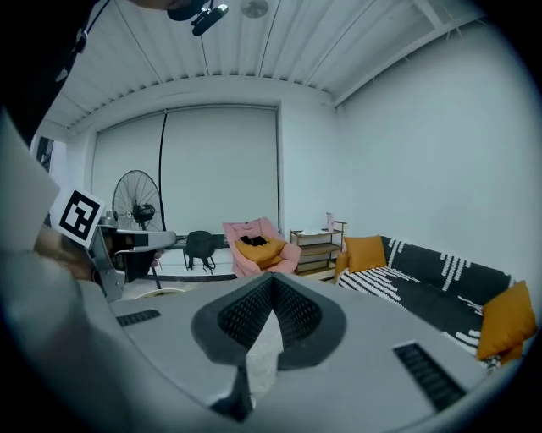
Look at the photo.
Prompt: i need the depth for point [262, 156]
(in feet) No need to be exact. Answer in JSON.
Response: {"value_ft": 6}

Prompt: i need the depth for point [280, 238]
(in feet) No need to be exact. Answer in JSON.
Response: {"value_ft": 5}

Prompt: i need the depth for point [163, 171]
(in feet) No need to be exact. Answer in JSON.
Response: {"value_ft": 5}

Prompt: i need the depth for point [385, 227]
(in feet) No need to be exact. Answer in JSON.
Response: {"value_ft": 4}

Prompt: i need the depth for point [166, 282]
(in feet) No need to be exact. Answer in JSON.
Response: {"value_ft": 5}

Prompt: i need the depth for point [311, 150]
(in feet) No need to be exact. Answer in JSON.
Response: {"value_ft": 6}

